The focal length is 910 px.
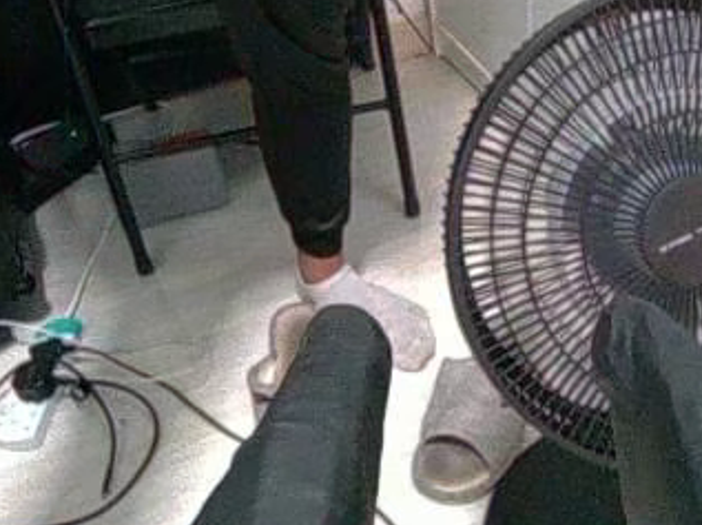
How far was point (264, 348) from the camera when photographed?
1.19 m

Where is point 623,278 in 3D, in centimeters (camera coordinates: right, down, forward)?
(18.5, 1.0, 60.8)

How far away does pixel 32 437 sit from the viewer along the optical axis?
3.712 feet

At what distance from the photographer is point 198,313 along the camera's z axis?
1250 millimetres

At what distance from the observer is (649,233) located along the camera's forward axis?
1.938 feet

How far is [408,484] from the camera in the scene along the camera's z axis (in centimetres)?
102.7

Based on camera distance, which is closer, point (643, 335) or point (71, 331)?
point (643, 335)

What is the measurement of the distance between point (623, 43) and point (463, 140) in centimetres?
12.0

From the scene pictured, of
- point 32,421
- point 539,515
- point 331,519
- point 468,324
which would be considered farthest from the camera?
point 32,421

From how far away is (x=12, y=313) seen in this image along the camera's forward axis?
126.3 centimetres

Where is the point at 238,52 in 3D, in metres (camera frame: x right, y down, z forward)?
(-0.110, -0.206, 0.885)

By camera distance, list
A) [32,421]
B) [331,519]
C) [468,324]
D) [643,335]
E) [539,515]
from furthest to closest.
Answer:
[32,421] → [539,515] → [468,324] → [643,335] → [331,519]

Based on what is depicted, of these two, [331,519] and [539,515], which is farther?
[539,515]

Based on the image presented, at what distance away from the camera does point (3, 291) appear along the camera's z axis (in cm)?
121.6

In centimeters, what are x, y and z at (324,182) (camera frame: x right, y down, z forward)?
(-2.9, -9.0, 101.3)

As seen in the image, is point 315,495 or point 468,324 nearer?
point 315,495

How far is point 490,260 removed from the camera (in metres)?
0.60

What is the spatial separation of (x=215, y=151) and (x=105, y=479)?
1.551ft

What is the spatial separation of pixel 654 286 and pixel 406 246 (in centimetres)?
67.9

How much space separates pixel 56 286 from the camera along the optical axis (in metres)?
1.32

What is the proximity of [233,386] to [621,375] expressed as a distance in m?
1.08

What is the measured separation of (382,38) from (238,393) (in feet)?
1.61

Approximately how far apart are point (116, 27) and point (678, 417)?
1.10 meters
